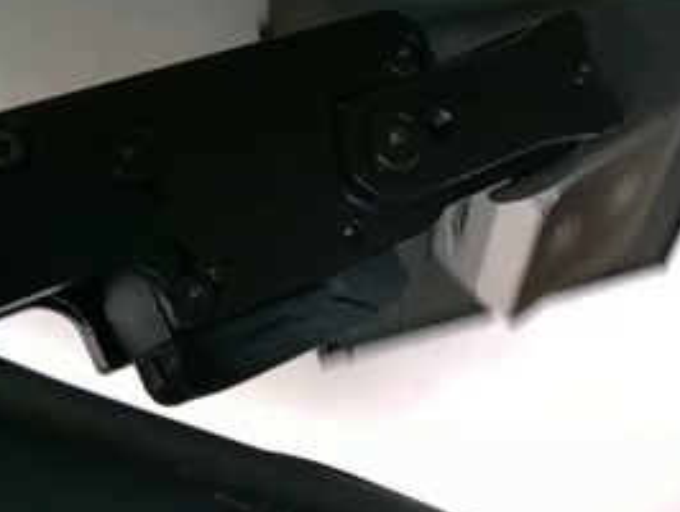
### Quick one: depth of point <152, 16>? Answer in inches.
7.1 in

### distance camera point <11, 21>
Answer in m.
0.172 m

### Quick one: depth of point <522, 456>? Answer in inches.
17.2 in

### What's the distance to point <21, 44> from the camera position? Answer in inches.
6.9 in

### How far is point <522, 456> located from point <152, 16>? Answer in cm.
31.0 cm

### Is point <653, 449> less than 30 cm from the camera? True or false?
false

